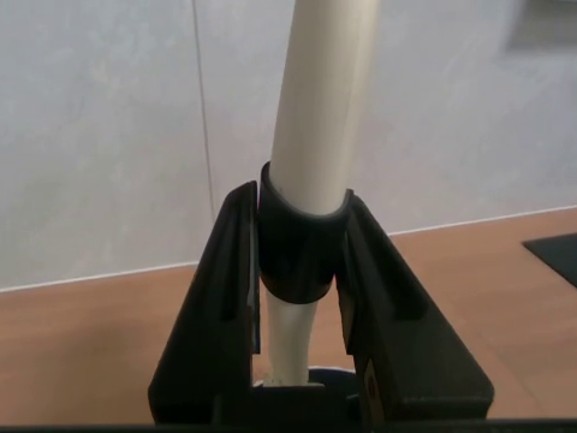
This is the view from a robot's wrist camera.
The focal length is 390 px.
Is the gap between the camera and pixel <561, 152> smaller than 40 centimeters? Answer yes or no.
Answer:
No.
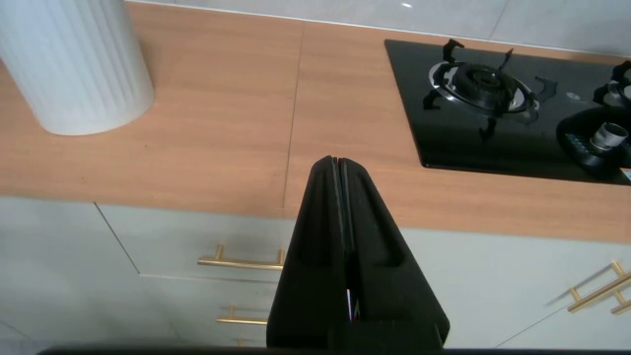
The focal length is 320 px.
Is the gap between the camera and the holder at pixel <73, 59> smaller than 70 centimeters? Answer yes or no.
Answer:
Yes.
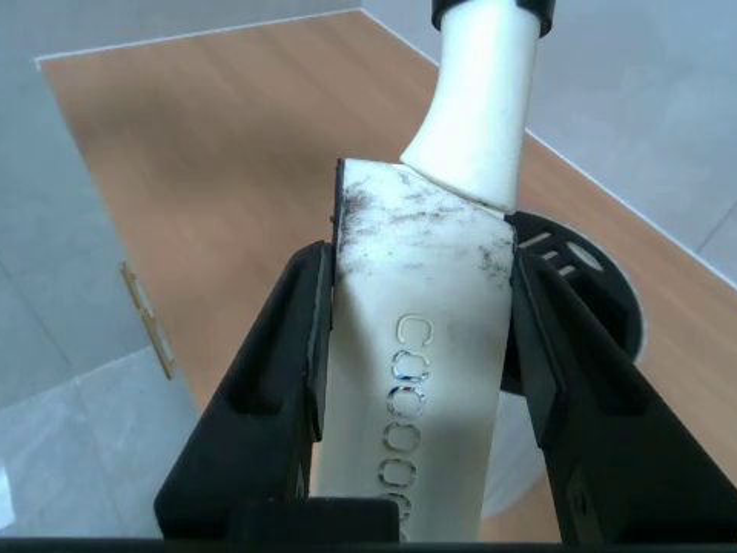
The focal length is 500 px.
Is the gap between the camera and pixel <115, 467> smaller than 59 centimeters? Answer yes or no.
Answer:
No.
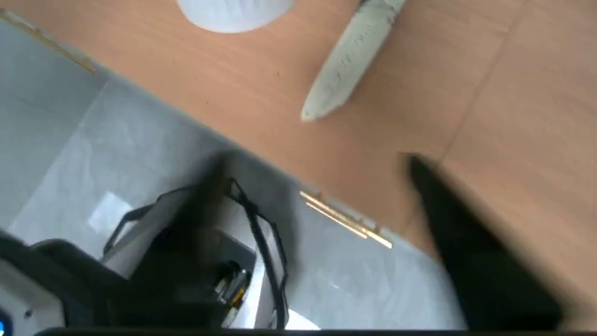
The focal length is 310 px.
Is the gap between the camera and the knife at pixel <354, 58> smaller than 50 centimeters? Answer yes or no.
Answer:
Yes.
